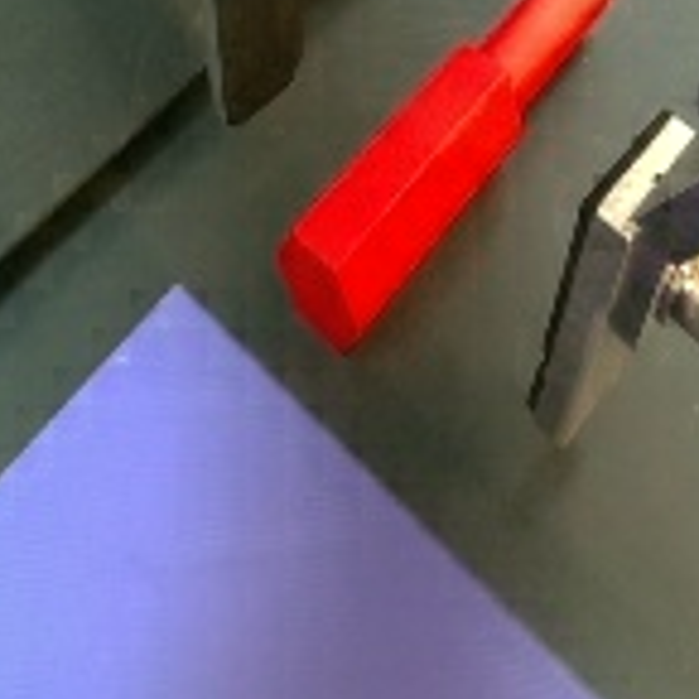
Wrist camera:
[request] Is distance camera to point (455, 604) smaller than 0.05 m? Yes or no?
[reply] no
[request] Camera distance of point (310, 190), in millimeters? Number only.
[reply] 174
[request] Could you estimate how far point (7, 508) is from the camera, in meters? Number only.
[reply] 0.080
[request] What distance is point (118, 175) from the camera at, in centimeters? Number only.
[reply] 17.7
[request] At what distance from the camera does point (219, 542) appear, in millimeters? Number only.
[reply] 78
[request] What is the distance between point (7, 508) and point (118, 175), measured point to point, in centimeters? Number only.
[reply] 10.8
